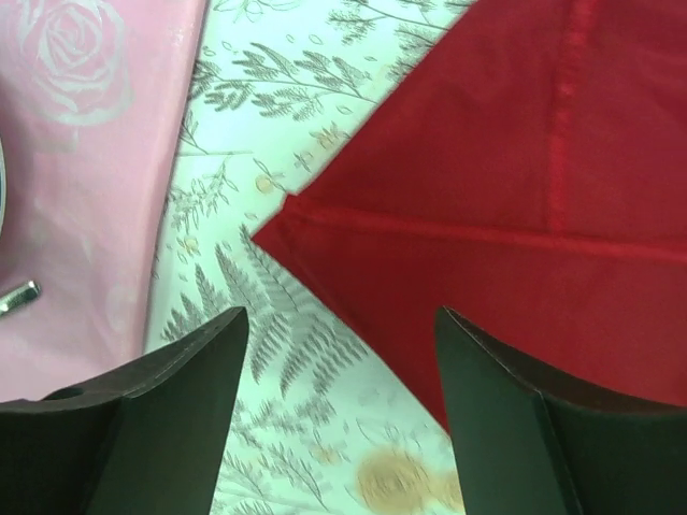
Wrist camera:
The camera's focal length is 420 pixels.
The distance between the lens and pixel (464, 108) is 20.1 cm.
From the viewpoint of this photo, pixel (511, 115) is 19.8 cm away.
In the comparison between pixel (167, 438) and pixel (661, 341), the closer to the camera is pixel (167, 438).
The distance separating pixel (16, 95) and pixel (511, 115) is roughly 27.1 cm.
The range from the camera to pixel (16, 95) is 24.0 cm.
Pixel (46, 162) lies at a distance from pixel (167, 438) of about 23.3 cm.
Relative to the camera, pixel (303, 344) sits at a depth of 24.0 cm.
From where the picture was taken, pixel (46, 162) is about 24.6 cm away.
